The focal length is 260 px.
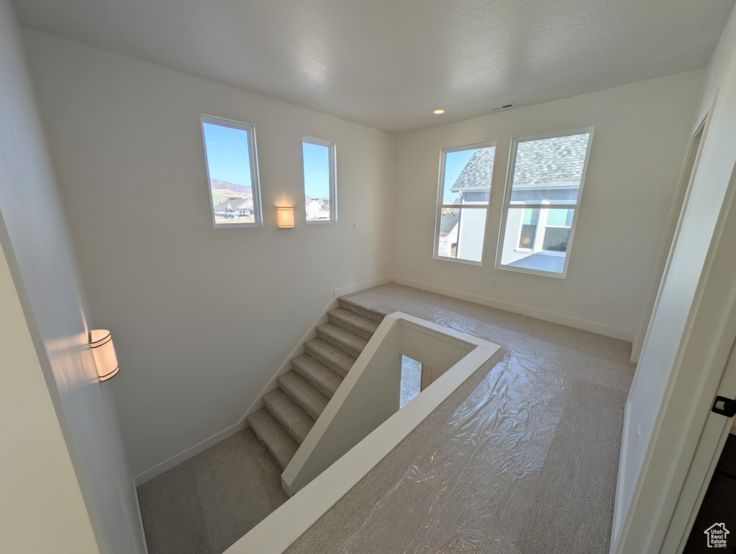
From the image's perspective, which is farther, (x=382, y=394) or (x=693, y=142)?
(x=382, y=394)

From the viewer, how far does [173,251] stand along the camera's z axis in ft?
8.18

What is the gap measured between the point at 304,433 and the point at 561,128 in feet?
14.4

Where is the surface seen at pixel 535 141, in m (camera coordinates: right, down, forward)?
(2.02, -1.64, 3.16)

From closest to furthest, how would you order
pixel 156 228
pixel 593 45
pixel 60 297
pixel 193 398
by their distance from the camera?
pixel 60 297
pixel 593 45
pixel 156 228
pixel 193 398

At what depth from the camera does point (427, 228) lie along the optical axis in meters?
4.34

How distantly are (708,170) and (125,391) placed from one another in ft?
13.5

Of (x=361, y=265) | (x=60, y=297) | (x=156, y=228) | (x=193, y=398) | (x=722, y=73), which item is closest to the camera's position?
(x=60, y=297)

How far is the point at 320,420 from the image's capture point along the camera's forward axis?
270 centimetres

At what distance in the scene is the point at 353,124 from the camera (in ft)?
12.4

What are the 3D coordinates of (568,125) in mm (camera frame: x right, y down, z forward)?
(2191, -1656, 2867)

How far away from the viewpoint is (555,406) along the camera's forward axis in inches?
75.1

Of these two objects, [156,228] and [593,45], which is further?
[156,228]

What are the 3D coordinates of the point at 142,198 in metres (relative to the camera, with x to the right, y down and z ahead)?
(-1.94, -0.68, 2.27)

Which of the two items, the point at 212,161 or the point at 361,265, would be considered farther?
the point at 361,265

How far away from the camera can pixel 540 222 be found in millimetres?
3242

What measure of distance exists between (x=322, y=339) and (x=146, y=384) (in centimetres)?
195

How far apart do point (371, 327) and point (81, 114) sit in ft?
10.6

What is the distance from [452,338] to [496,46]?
2.51 m

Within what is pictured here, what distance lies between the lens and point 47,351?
58cm

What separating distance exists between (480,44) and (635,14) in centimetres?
87

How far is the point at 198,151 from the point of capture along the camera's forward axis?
8.26ft

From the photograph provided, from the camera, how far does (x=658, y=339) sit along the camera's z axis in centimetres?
123
